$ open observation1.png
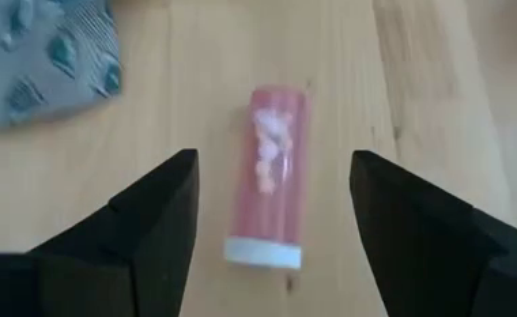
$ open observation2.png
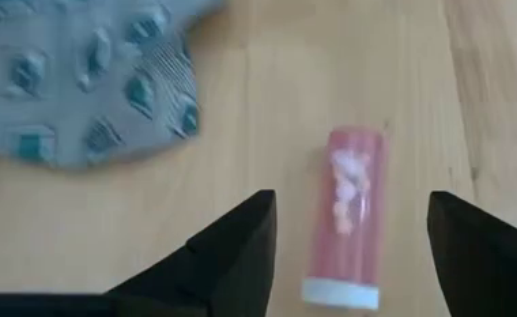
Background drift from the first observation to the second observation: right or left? right
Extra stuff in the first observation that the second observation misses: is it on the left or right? right
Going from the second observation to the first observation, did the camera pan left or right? right
